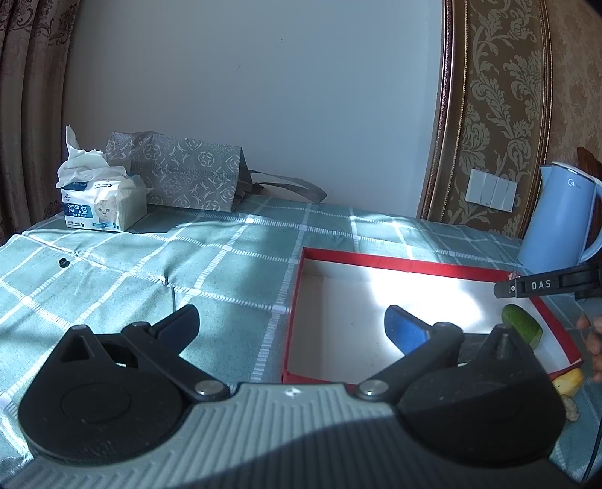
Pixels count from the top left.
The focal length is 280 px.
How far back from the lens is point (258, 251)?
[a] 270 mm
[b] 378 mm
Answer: b
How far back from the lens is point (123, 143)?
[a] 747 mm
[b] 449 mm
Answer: b
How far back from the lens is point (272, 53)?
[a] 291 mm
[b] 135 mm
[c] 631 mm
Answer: c
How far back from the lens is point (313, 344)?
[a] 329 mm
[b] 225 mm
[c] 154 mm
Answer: b
